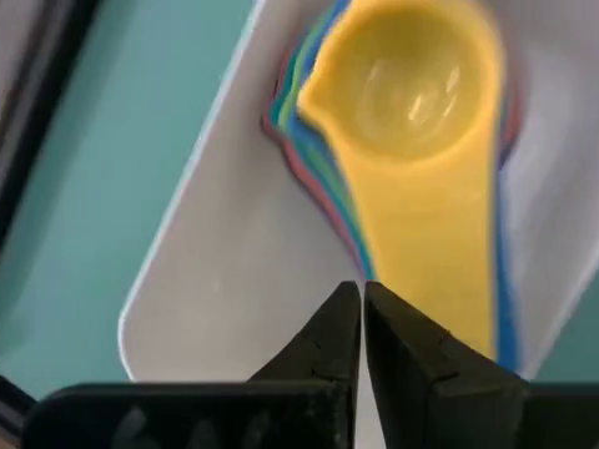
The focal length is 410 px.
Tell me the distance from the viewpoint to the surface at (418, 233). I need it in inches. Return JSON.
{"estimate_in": 4.8}
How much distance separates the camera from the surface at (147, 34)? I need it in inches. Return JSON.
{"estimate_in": 8.7}
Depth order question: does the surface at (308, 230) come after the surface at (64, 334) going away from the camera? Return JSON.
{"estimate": false}
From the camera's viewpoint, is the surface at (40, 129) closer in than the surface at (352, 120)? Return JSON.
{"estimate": false}
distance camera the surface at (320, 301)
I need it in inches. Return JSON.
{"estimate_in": 8.1}
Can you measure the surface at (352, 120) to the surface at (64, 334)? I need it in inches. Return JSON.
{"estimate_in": 8.7}
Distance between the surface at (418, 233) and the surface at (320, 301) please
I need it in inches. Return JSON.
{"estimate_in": 3.7}
